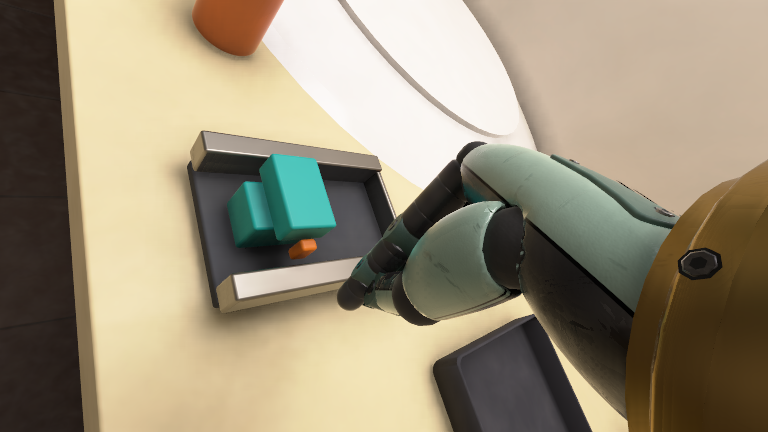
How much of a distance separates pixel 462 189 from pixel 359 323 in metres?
0.171

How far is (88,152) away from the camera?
0.187 m

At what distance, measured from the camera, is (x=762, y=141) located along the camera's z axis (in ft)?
1.702

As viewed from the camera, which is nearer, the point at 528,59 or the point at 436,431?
the point at 436,431

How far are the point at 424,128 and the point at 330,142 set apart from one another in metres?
0.140

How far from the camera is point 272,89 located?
30.1 cm

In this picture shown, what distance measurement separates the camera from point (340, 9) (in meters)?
0.392

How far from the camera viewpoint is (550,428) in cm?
34.1

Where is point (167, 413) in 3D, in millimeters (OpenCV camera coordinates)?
(-99, 90, 161)

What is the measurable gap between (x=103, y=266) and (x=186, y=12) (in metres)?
0.212

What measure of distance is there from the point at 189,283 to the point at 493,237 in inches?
6.90

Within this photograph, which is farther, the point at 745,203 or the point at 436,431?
the point at 436,431

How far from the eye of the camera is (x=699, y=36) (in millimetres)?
564

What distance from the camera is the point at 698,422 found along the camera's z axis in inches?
1.42

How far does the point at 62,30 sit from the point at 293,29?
0.584 feet

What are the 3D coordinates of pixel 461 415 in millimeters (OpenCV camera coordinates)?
(56, 145, 257)

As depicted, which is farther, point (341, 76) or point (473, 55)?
point (473, 55)

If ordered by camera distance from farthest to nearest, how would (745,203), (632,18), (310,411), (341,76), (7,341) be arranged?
1. (7,341)
2. (632,18)
3. (341,76)
4. (310,411)
5. (745,203)

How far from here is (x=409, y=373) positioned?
0.262m

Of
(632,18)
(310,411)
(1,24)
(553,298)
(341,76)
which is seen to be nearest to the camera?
(553,298)

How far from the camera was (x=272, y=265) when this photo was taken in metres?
0.215

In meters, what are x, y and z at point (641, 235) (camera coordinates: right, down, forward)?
(0.041, 0.003, 0.056)

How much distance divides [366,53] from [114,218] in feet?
0.991
